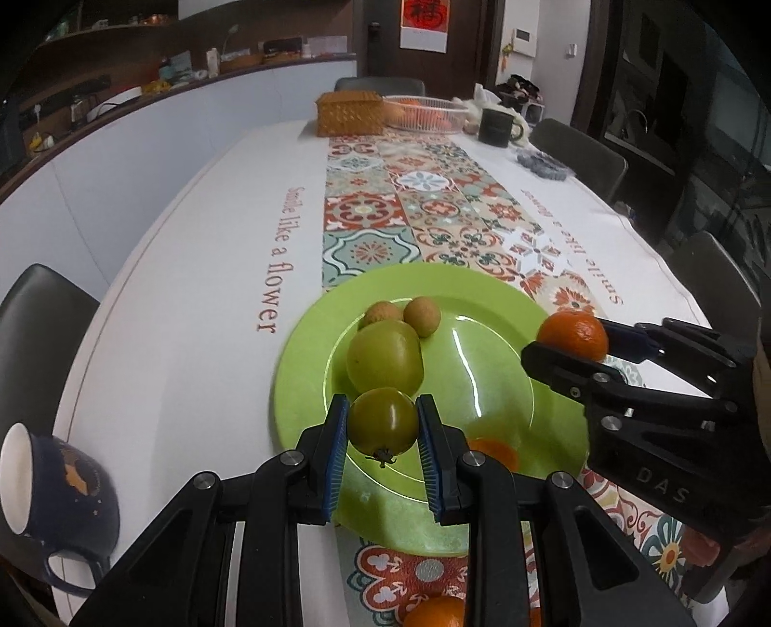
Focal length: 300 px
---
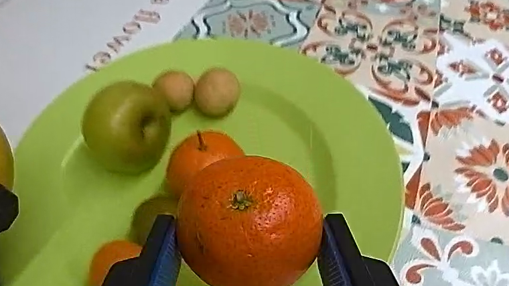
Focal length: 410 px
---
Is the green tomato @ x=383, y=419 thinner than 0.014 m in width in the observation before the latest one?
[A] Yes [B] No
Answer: B
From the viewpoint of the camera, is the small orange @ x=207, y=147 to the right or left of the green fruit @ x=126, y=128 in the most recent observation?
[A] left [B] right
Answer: B
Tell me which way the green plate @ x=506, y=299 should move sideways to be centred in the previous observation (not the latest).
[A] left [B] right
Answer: A
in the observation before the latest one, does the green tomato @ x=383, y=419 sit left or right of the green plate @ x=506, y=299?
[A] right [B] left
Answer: B
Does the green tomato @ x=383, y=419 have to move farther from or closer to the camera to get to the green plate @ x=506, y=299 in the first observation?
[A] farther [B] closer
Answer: A
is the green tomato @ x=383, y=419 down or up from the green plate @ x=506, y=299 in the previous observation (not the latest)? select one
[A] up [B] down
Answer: B
